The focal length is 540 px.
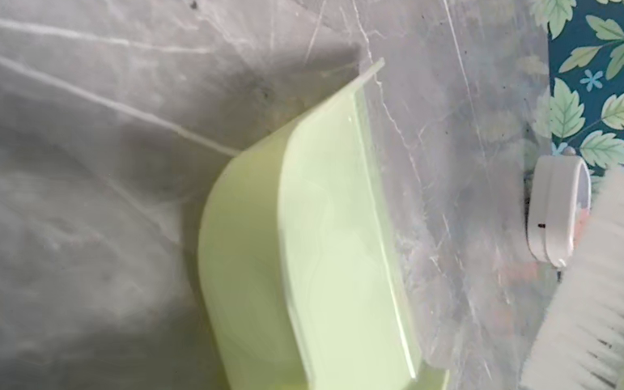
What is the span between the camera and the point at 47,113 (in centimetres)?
10.3

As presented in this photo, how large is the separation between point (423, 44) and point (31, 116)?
20.7 centimetres

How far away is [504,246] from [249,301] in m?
0.315

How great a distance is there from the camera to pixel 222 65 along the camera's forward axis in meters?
0.142

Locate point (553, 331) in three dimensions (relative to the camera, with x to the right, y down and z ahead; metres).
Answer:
(0.110, 0.058, 0.235)

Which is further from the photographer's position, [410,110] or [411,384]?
[410,110]

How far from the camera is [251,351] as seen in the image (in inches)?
4.92

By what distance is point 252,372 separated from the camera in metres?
0.127

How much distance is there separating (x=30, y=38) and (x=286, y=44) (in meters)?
0.079

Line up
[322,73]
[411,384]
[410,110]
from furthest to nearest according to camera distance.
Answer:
[410,110] > [411,384] > [322,73]

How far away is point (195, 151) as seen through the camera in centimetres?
13.2

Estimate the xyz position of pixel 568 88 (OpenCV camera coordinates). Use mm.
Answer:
(350, -135, 697)

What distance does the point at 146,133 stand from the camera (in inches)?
4.75

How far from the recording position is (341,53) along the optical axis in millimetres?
196

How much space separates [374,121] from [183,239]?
0.352 ft

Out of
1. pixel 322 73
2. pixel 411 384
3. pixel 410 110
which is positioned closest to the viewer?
pixel 322 73

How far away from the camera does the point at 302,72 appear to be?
0.172m

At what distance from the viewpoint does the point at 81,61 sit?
109 millimetres

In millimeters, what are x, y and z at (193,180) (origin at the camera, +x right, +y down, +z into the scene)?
(-27, -4, 132)

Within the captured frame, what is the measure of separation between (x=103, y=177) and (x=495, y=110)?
339 mm

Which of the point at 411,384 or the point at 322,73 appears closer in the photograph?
the point at 322,73

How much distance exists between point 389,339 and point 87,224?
134 mm
